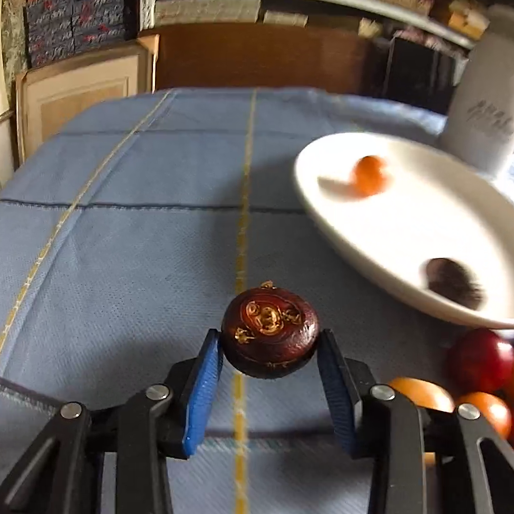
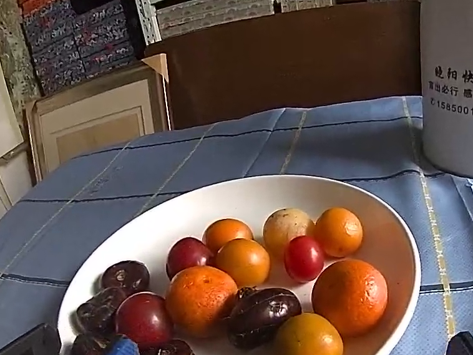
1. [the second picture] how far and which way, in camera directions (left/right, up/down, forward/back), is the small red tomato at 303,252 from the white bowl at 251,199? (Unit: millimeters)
46 mm to the right, 43 mm down, 96 mm back
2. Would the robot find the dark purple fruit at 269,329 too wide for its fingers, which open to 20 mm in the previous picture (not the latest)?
yes
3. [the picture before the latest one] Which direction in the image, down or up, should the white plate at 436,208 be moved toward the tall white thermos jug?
up
